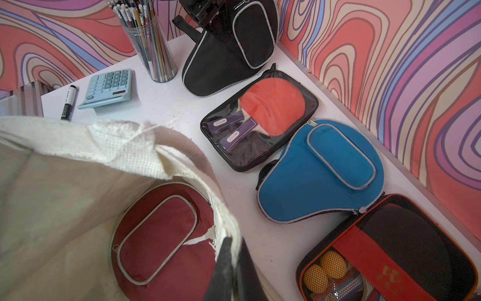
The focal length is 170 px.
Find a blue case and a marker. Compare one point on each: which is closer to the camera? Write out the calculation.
Blue case: at (326, 176), depth ≈ 35.8 cm
Marker: at (72, 89), depth ≈ 48.4 cm
Compare the depths: 35.8 < 48.4
Answer: blue case
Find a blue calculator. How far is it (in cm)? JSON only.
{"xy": [109, 90], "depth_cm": 46.6}
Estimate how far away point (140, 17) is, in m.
0.358
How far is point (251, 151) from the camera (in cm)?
39.2
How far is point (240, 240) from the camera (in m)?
0.082
